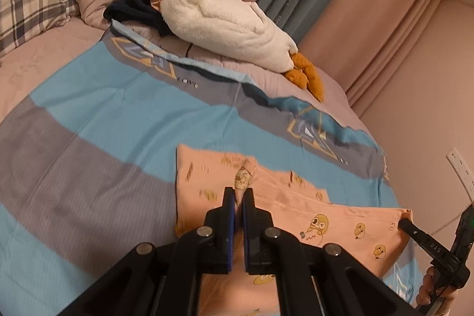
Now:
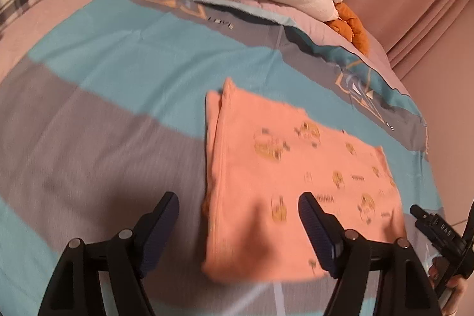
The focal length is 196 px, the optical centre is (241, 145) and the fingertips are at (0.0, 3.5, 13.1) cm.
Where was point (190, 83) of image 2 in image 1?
[164, 138]
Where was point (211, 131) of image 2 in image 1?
[180, 175]
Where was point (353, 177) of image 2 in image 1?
[298, 207]
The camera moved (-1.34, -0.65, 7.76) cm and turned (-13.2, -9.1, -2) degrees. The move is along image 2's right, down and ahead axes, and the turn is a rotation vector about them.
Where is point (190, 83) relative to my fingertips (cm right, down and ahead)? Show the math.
Match in image 1: (164, 138)
Lens distortion: small
Corrected for the turn = (164, 138) rotated by (13.2, 9.1, 2) degrees = (197, 91)
Shift in y = 91 - 83 = 8 px, too small to triangulate
Depth by eye ≈ 23.7 cm
Right of the camera ≈ -6.6 cm
Down from the camera ≈ -7.9 cm
Offset = (right, down, depth) - fingertips = (-6.6, -7.9, 23.7) - (0.0, 3.5, 13.1) = (-6.6, -11.4, 10.6) cm
Between the fingers? no
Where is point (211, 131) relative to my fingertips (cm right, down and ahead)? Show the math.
Match in image 1: (180, 175)
Lens distortion: small
Corrected for the turn = (180, 175) rotated by (13.2, 9.1, 2) degrees = (213, 128)
Shift in y = 128 - 131 = -3 px, too small to triangulate
Depth by eye ≈ 21.1 cm
Right of the camera = (x - centre x) × depth / focal length = (211 - 241) × 21.1 / 196 = -3.2 cm
Down from the camera = (y - centre y) × depth / focal length = (131 - 145) × 21.1 / 196 = -1.5 cm
Offset = (right, down, depth) - fingertips = (-3.2, -1.5, 21.1) - (0.0, 3.5, 13.1) = (-3.2, -5.0, 8.0) cm
Between the fingers? no
